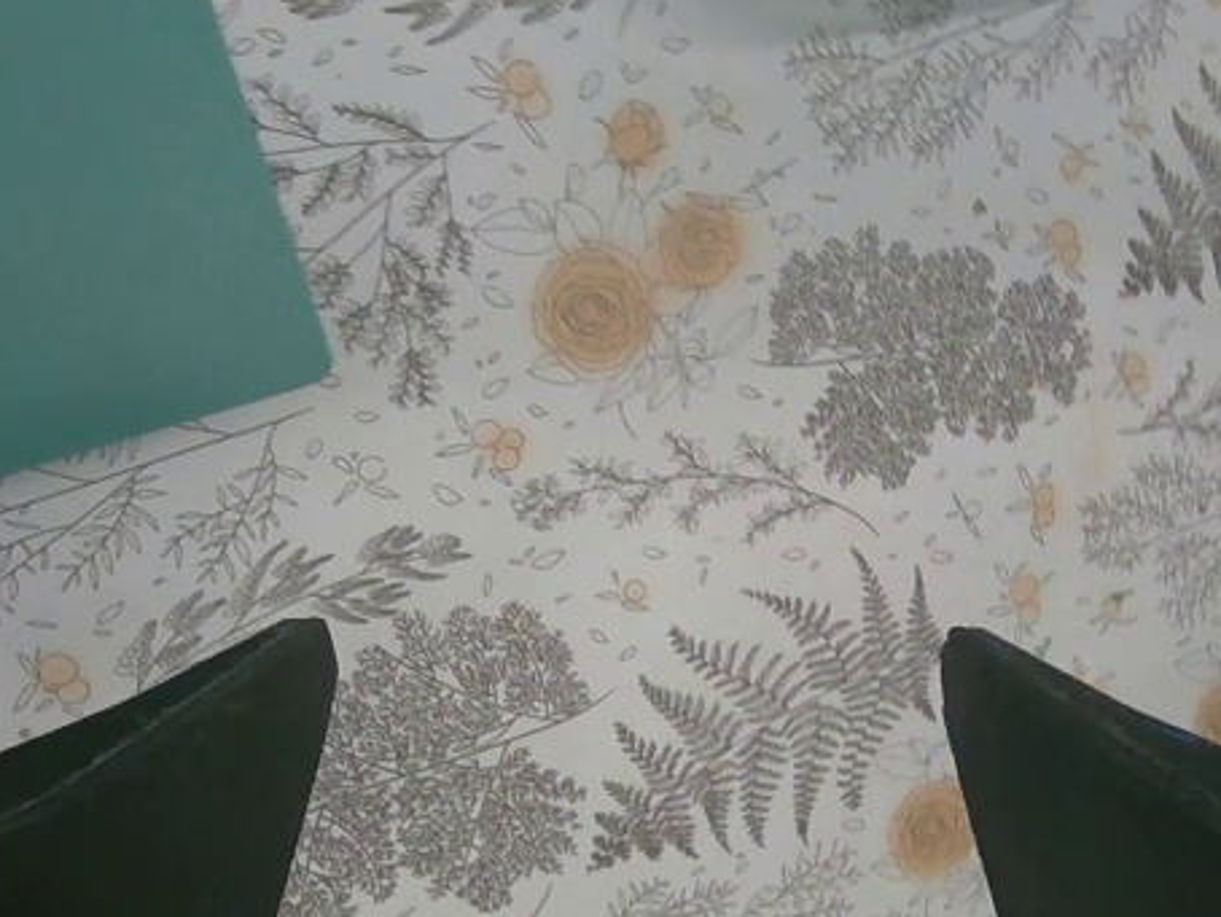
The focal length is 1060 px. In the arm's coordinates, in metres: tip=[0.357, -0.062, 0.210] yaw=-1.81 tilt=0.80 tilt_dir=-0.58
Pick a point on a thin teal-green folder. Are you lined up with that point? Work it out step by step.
Thin teal-green folder: at (52, 270)
Spot straight below the gripper: (440, 501)
Error right in the image ≈ -0.105 m
Error up in the image ≈ 0.067 m
Image right, in the arm's axes = (cos(yaw), sin(yaw)) = (cos(-1.81), sin(-1.81)) = (-0.237, -0.972)
Image up, in the arm's axes = (-sin(yaw), cos(yaw)) = (0.972, -0.237)
Move = error right × image right + error up × image up = -0.105 × (-0.237, -0.972) + 0.067 × (0.972, -0.237) = (0.090, 0.086) m
Target = tip + move = (0.357, -0.062) + (0.090, 0.086) = (0.447, 0.024) m
Length of the move = √(0.090² + 0.086²) = 0.124 m
Lined up (within 0.02 m)? 0.124 ≥ 0.02, so no
